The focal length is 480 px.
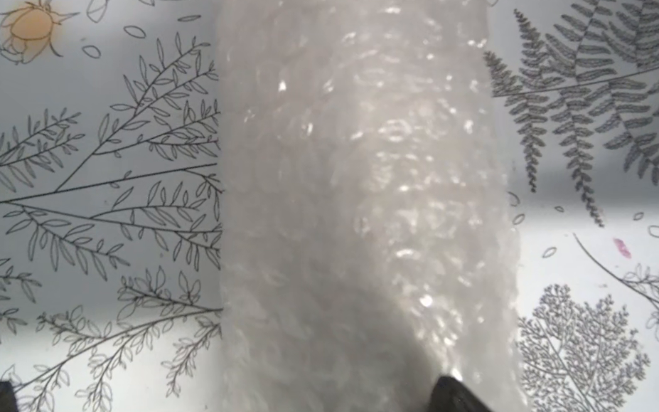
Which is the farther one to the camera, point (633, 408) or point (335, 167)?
point (633, 408)

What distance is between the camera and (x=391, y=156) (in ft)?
0.355

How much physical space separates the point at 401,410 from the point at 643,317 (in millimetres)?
142

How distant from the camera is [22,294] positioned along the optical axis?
139 mm

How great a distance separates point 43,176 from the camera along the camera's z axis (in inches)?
5.44

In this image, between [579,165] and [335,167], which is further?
[579,165]

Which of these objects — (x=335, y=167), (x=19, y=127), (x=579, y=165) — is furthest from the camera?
(x=579, y=165)

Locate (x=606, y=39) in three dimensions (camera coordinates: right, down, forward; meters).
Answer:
(0.100, -0.060, 0.201)

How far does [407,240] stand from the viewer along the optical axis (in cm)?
10.9

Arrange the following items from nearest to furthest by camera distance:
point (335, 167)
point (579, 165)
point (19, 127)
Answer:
point (335, 167) → point (19, 127) → point (579, 165)

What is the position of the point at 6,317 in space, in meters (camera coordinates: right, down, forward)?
(-0.101, 0.033, 0.138)

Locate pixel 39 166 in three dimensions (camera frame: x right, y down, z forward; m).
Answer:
(-0.093, -0.011, 0.138)

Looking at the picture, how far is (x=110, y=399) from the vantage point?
0.150 m

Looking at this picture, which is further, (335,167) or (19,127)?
(19,127)

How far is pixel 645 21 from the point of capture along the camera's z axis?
20.6cm

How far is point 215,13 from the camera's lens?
6.01 inches

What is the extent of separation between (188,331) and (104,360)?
0.028m

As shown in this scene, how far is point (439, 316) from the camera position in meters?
0.111

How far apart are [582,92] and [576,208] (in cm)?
3.9

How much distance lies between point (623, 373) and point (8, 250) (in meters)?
0.216

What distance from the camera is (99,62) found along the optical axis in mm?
141

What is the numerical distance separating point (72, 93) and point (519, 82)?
0.158 meters

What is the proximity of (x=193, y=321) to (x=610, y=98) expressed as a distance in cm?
16.9
